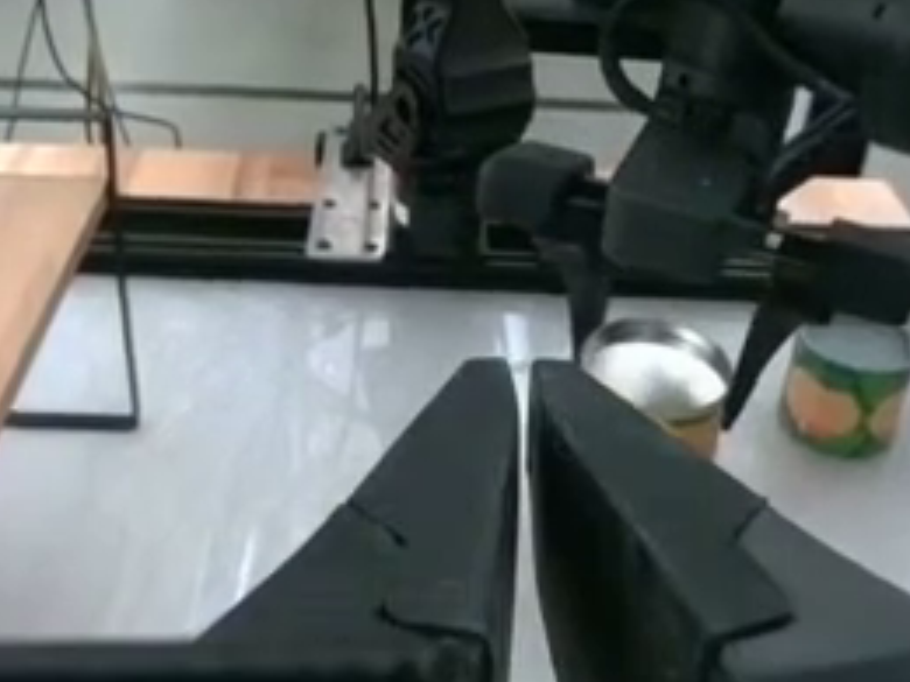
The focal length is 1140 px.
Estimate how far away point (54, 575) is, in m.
0.506
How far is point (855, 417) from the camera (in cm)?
58.7
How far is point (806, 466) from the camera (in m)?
0.590
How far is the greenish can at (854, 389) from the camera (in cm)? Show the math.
Real size ≈ 5.9 cm
Opposite edges: (787, 374), (903, 400)
Apparent size = sqrt((903 - 787)^2 + (400 - 374)^2) = 119 px
Depth = focal length * real size / apparent size = 1140 * 5.9 / 119 = 56.5 cm
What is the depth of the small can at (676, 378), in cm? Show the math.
Real size ≈ 6.2 cm
Opposite edges: (606, 326), (719, 409)
Apparent size = sqrt((719 - 606)^2 + (409 - 326)^2) = 140 px
Depth = focal length * real size / apparent size = 1140 * 6.2 / 140 = 50.5 cm
